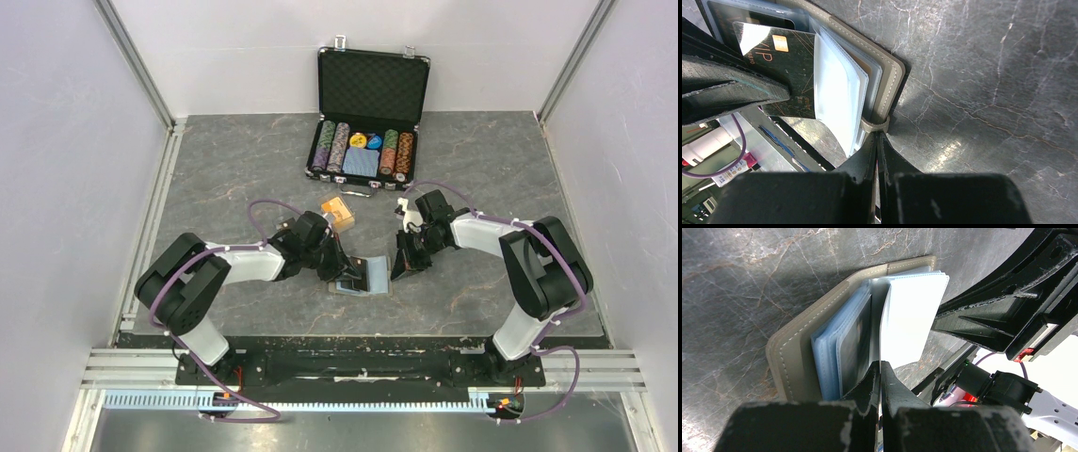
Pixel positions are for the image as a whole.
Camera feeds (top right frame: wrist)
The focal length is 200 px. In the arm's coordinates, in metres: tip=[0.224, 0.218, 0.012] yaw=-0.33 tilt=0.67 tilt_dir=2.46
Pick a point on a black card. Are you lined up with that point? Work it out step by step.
Black card: at (786, 65)
Going straight down, the gripper lands at: (883, 131)
Error right in the image ≈ -0.072 m
Error up in the image ≈ 0.043 m
Image right, in the arm's axes = (cos(yaw), sin(yaw)) = (cos(-0.33), sin(-0.33)) = (0.946, -0.324)
Image up, in the arm's axes = (-sin(yaw), cos(yaw)) = (0.324, 0.946)
Move = error right * image right + error up * image up = -0.072 * (0.946, -0.324) + 0.043 * (0.324, 0.946) = (-0.054, 0.064) m
New position = tip + move = (0.224, 0.218) + (-0.054, 0.064) = (0.170, 0.282) m
Distance to move = sqrt((-0.054)^2 + 0.064^2) = 0.084 m
Lined up (within 0.02 m)? 0.084 >= 0.02, so no
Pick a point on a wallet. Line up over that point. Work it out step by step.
Wallet: at (893, 70)
Going straight down, the gripper lands at: (883, 131)
Error right in the image ≈ 0.011 m
Error up in the image ≈ 0.055 m
Image right, in the arm's axes = (cos(yaw), sin(yaw)) = (cos(-0.33), sin(-0.33)) = (0.946, -0.324)
Image up, in the arm's axes = (-sin(yaw), cos(yaw)) = (0.324, 0.946)
Move = error right * image right + error up * image up = 0.011 * (0.946, -0.324) + 0.055 * (0.324, 0.946) = (0.028, 0.048) m
New position = tip + move = (0.224, 0.218) + (0.028, 0.048) = (0.252, 0.266) m
Distance to move = sqrt(0.028^2 + 0.048^2) = 0.056 m
Lined up already (within 0.02 m)? 0.056 >= 0.02, so no
